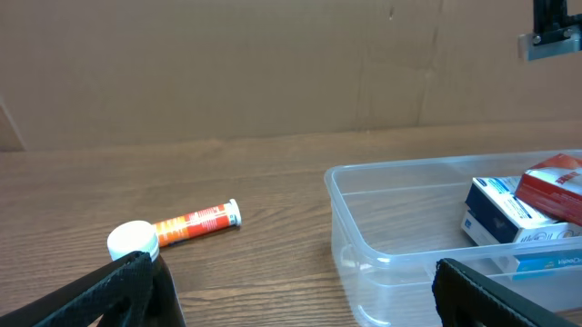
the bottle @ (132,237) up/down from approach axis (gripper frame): down 5.8 cm
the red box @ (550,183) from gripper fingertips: 28.7 cm
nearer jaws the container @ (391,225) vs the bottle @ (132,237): the bottle
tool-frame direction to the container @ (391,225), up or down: down
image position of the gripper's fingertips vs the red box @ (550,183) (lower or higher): lower
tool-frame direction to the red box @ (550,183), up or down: down
